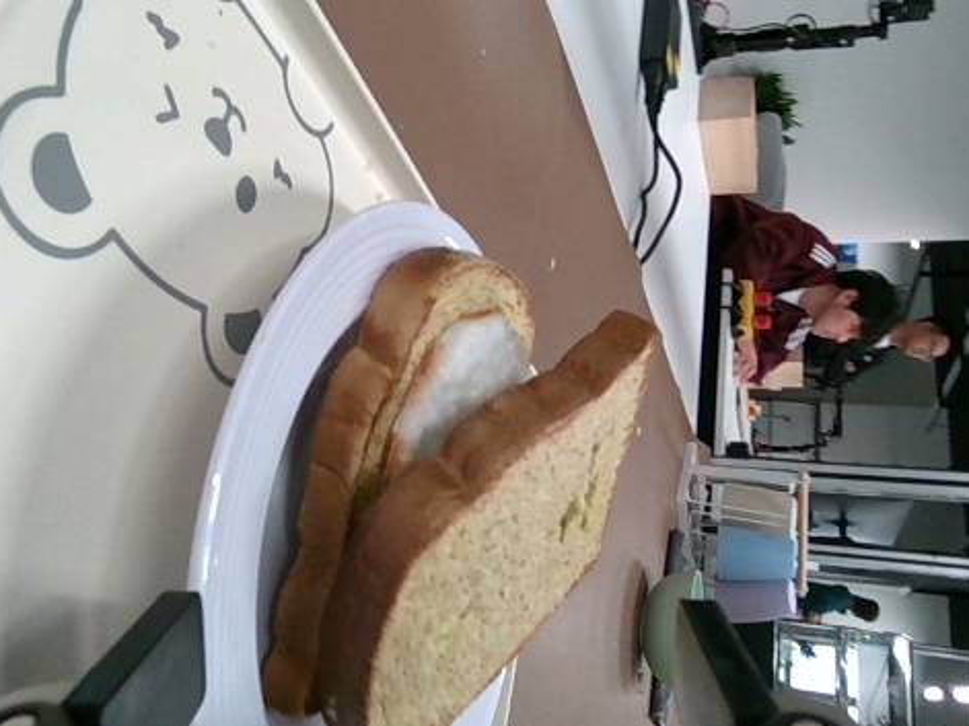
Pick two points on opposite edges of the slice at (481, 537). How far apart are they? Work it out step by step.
True span ≈ 14.8 cm
Edges: (324, 713), (653, 345)
Apparent span = √((653 - 324)² + (713 - 345)²) = 494 px
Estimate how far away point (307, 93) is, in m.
0.256
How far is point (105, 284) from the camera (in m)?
0.181
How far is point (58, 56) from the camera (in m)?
0.169
